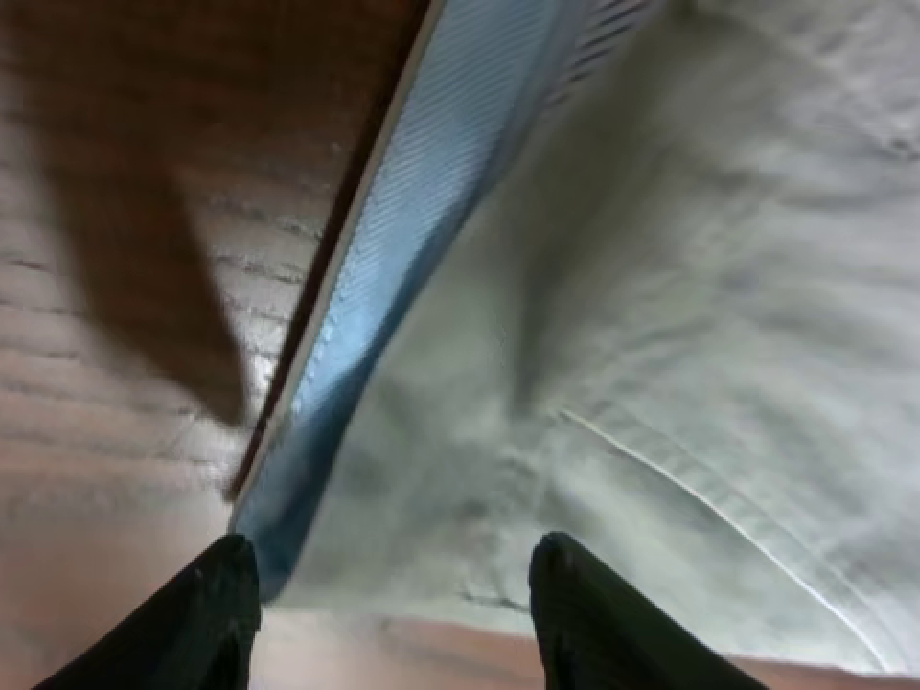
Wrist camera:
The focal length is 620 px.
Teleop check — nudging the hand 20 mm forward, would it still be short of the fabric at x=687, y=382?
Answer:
yes
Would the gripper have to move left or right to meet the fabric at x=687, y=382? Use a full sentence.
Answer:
Relative to the end effector, the fabric at x=687, y=382 falls on the right.
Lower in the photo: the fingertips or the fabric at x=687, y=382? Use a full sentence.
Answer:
The fingertips are lower in the photo.
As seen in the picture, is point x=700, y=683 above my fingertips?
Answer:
No.
